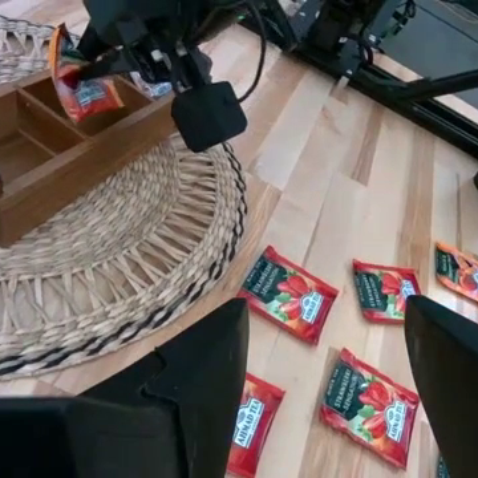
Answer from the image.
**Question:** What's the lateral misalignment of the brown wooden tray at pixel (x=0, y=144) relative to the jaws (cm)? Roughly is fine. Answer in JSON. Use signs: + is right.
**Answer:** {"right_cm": -23}

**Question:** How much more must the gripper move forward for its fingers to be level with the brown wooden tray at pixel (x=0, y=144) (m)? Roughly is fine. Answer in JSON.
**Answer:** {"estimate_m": 0.23}

